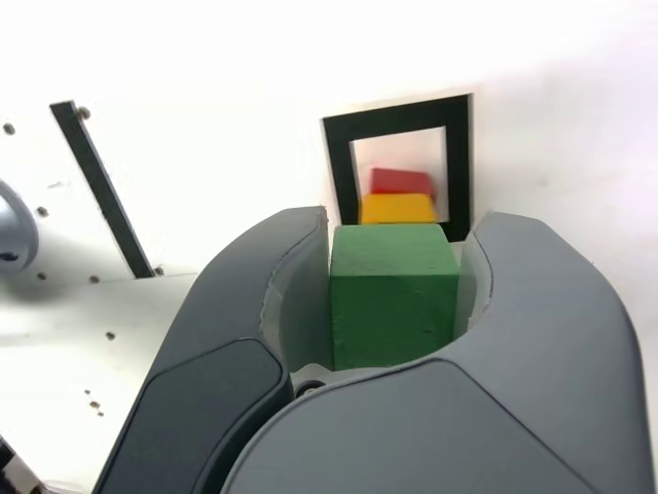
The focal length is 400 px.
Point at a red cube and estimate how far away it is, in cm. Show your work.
Location: (387, 180)
Edge pixels: (371, 179), (434, 186)
Size in the image = √((434 - 371)² + (186 - 179)²) = 63 px
Physical size ≈ 4.3 cm
Depth = focal length · physical size / size in the image = 400 · 4.3 / 63 = 27.3 cm
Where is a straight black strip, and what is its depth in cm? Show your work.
Location: (65, 112)
Edge pixels: (60, 102), (147, 277)
Size in the image = √((147 - 60)² + (277 - 102)²) = 195 px
Physical size ≈ 14.8 cm
Depth = focal length · physical size / size in the image = 400 · 14.8 / 195 = 30.4 cm
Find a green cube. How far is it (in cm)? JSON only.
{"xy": [380, 283], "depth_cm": 11.8}
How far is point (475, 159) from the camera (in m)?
0.27
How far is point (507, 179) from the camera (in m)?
0.28
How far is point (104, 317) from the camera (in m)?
0.38
